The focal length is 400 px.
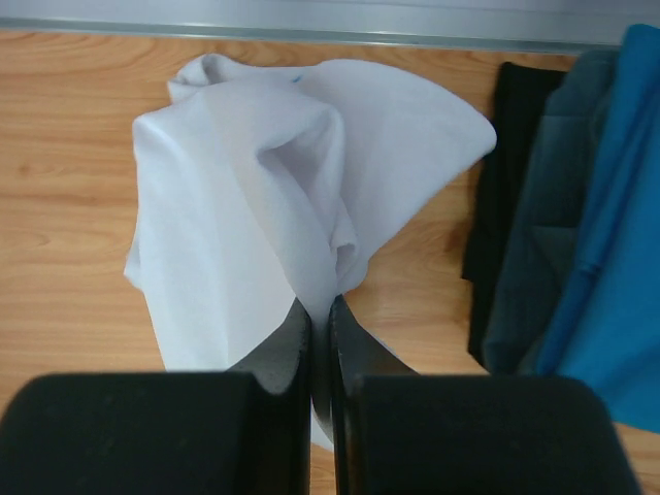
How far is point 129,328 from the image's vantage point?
0.30 meters

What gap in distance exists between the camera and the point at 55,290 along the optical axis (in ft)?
0.96

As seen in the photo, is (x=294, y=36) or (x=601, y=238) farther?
(x=294, y=36)

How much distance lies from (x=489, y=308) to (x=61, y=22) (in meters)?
0.36

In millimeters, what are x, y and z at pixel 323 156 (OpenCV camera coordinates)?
(-1, -32, 145)

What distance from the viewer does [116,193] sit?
289 mm

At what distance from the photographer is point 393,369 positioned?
0.08 m

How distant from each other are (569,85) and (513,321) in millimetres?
155

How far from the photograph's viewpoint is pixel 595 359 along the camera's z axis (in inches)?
7.43

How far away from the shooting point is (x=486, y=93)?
0.29m

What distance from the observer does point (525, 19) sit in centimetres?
27.4

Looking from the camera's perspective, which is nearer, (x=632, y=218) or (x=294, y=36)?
(x=632, y=218)

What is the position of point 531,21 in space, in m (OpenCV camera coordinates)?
(0.143, -0.156, 0.275)

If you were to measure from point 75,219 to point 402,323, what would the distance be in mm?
253

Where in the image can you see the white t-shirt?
[259,197]

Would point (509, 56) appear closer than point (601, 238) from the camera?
No

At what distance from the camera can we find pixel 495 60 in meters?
0.29

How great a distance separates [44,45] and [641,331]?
0.40m
